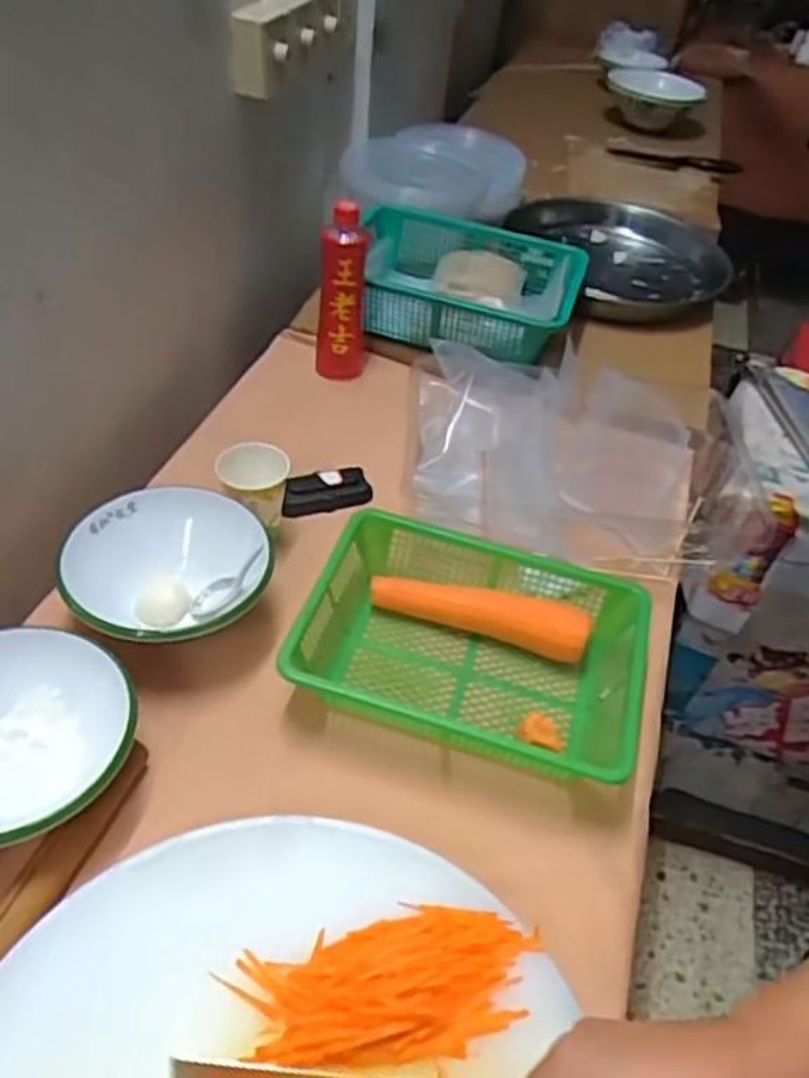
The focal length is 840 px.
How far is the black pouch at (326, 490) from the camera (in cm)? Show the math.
Edges: (282, 501), (371, 487)
Physical size parallel to the image plane ≈ 10.3 cm
Apparent size = sqrt((371 - 282)^2 + (501 - 487)^2) = 90 px
Distance from the camera = focal length * physical size / apparent size = 840 * 10.3 / 90 = 96.1 cm
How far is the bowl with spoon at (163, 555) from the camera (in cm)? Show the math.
Edges: (57, 564), (273, 564)
Physical size parallel to the image plane ≈ 20.9 cm
Apparent size = 273 - 57 = 216 px
Distance from the camera = focal length * physical size / apparent size = 840 * 20.9 / 216 = 81.3 cm
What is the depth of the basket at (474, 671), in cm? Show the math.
Edges: (297, 617), (642, 714)
Physical size parallel to the image plane ≈ 33.7 cm
Apparent size = sqrt((642 - 297)^2 + (714 - 617)^2) = 358 px
Distance from the camera = focal length * physical size / apparent size = 840 * 33.7 / 358 = 79.1 cm
